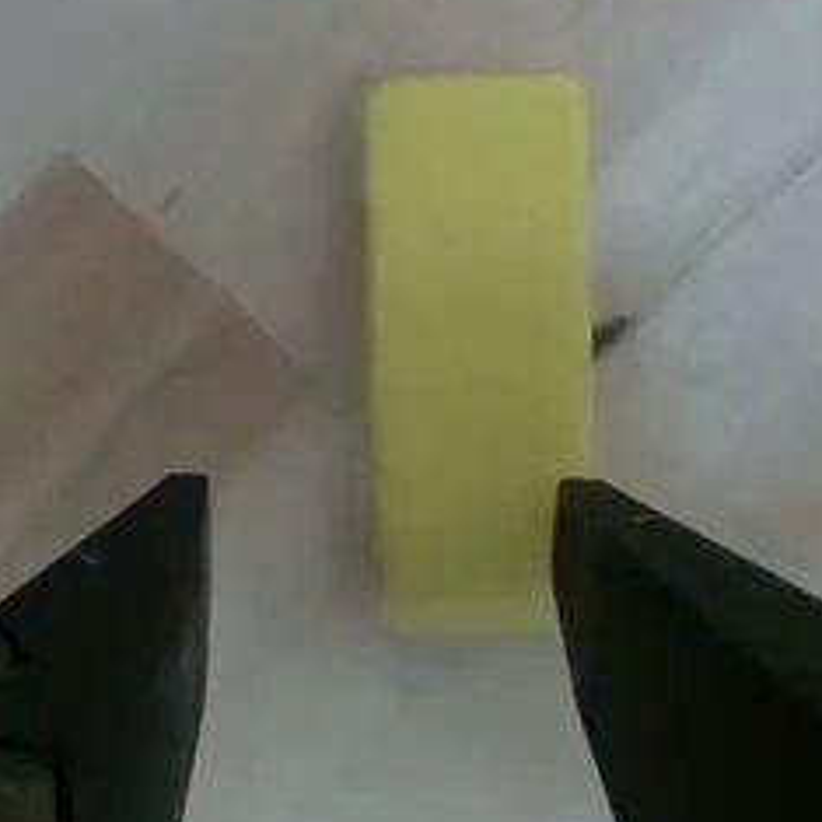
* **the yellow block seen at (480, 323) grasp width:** 2.1 centimeters
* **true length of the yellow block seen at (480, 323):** 5.5 centimeters
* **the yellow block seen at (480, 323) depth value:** 11.0 centimeters
